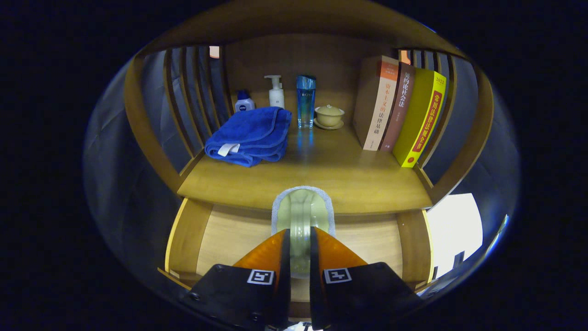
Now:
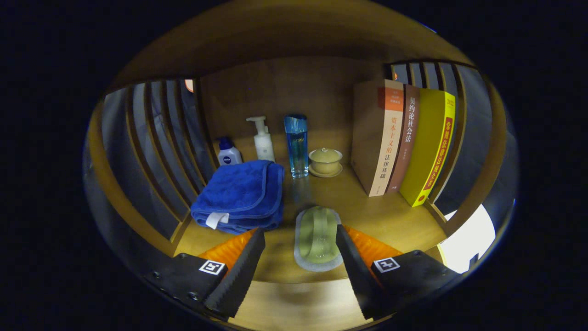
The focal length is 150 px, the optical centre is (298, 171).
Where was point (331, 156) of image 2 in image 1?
[334, 111]
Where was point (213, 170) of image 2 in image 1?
[229, 116]
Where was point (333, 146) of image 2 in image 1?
[338, 105]
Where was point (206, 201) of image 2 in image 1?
[221, 135]
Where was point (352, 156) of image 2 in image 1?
[354, 117]
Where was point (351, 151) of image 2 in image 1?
[354, 113]
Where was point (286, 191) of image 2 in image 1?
[291, 137]
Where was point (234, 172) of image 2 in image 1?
[249, 114]
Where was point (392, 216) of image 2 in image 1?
[381, 167]
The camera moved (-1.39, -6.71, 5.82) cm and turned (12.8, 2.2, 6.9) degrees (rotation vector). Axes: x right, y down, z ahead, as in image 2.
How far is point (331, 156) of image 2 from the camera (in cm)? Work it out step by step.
Match in image 1: (334, 111)
Lens distortion: too large to triangulate
Estimated depth: about 36.2 cm
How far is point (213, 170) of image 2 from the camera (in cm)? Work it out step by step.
Match in image 1: (229, 116)
Lens distortion: too large to triangulate
Estimated depth: about 40.8 cm
